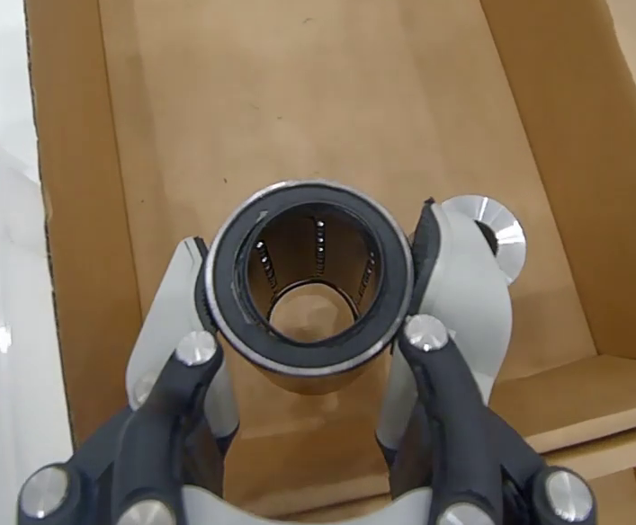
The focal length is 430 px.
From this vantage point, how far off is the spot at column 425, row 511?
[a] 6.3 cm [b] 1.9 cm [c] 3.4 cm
a
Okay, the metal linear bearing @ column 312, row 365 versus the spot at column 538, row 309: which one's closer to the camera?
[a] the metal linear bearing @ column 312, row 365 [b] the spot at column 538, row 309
a
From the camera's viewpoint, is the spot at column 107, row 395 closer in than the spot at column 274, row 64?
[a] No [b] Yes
b
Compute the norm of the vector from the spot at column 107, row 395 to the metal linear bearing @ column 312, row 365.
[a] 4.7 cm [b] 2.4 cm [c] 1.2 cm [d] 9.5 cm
d
